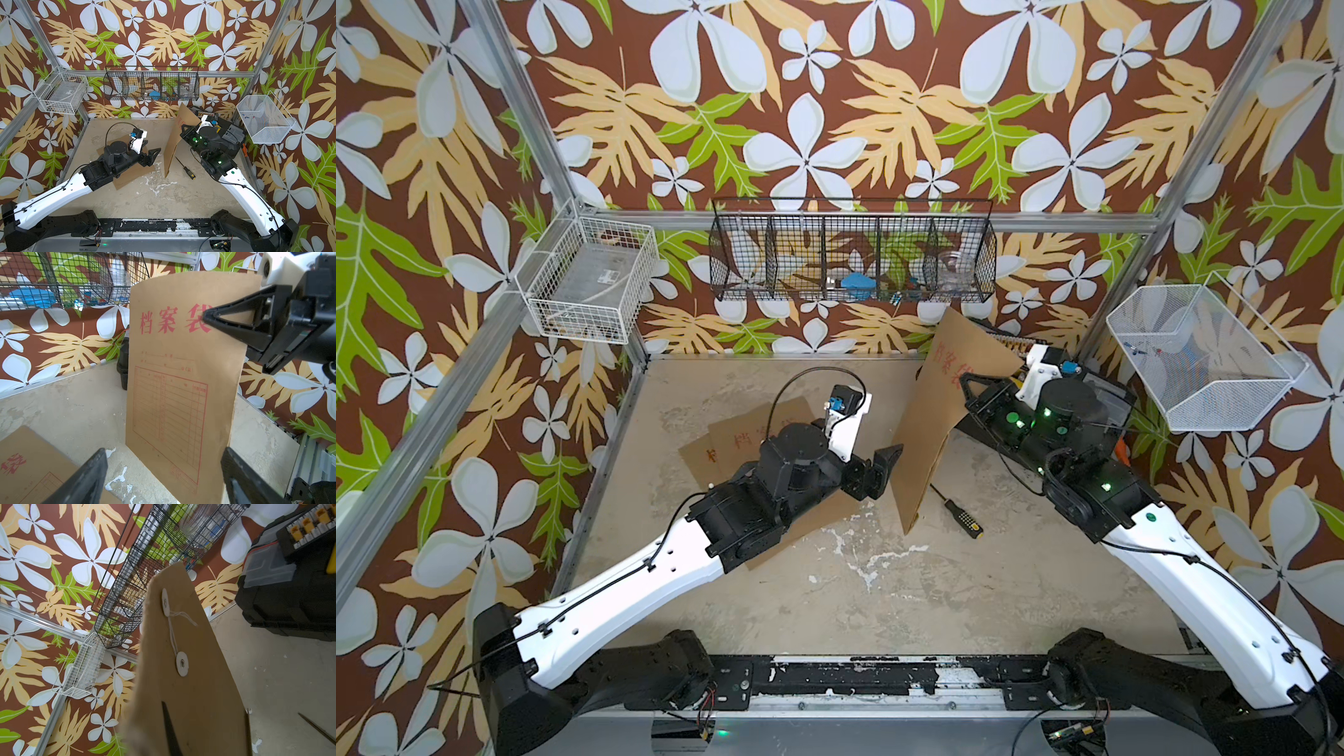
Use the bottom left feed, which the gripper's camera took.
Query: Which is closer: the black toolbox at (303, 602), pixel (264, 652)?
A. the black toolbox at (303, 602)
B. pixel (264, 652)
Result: A.
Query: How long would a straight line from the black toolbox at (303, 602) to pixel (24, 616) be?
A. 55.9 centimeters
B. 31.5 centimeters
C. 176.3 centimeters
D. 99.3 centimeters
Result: D.
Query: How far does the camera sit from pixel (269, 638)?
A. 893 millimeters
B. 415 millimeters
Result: B.
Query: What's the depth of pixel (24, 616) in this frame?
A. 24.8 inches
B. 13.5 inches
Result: A.
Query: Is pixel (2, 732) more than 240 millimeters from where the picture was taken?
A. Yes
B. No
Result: A.
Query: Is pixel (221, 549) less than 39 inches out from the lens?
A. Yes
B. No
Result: A.
